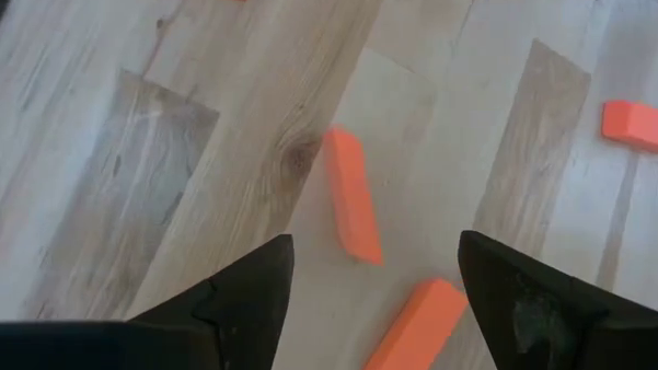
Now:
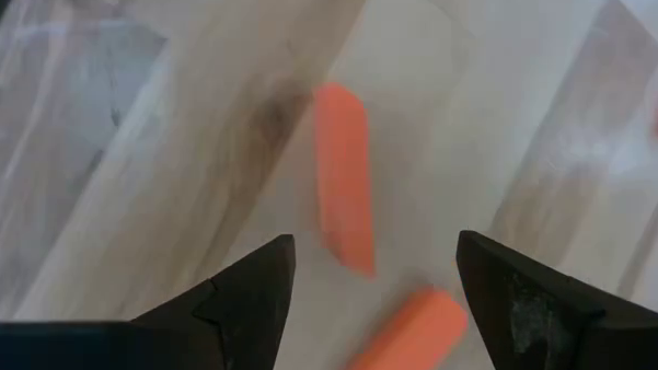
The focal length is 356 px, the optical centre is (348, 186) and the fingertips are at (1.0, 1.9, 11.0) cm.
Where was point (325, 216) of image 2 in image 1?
[340, 224]
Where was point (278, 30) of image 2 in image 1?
[294, 97]
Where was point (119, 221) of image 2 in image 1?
[194, 242]
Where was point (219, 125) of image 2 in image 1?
[258, 167]
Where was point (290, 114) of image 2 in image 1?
[308, 155]
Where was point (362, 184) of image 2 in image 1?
[366, 197]
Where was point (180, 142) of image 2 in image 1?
[232, 182]
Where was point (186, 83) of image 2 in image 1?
[234, 141]
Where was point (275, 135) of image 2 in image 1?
[299, 171]
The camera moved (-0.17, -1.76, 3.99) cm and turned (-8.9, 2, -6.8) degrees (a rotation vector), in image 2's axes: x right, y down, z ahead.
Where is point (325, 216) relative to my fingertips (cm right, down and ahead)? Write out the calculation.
In image 1: (340, 224)
Lens distortion: small
Corrected for the turn = (340, 224) rotated by (8.9, -2, 6.8) degrees = (326, 167)
Disparity in y = 167 - 216 = -49 px
Pixels from centre = 167 - 186 = -19 px
Depth = (focal length * move down - pixels from centre * move ahead) / disparity = (356 * (-1.76) - (-19) * 3.99) / (-49) = (-626.56 - (-75.81)) / (-49) = -550.75 / (-49) = 11.2 cm
Right of the camera = (x - centre x) * depth / focal length = (325 - 348) * 11.2 / 356 = -0.7 cm
Down from the camera = (y - centre y) * depth / focal length = (216 - 186) * 11.2 / 356 = 0.9 cm
From the fingertips = (right, down, depth) - fingertips = (-0.7, 0.9, 11.2) - (1.0, 1.9, 11.0) = (-1.7, -1.0, 0.2) cm
Would closing now pinch that exact spot? maybe
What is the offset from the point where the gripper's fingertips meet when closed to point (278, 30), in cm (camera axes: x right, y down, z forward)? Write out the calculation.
In image 1: (294, 97)
Lens distortion: small
Corrected for the turn = (294, 97) rotated by (8.9, -2, 6.8) degrees = (293, 28)
Disparity in x = 293 - 278 = 15 px
Pixels from centre = 293 - 348 = -55 px
Depth = (focal length * move right - pixels from centre * move ahead) / disparity = (356 * (-0.17) - (-55) * 3.99) / 15 = (-60.52 - (-219.45)) / 15 = 158.93 / 15 = 10.6 cm
Right of the camera = (x - centre x) * depth / focal length = (278 - 348) * 10.6 / 356 = -2.1 cm
Down from the camera = (y - centre y) * depth / focal length = (30 - 186) * 10.6 / 356 = -4.6 cm
From the fingertips = (right, down, depth) - fingertips = (-2.1, -4.6, 10.6) - (1.0, 1.9, 11.0) = (-3.1, -6.5, -0.4) cm
Would closing now pinch that exact spot? no
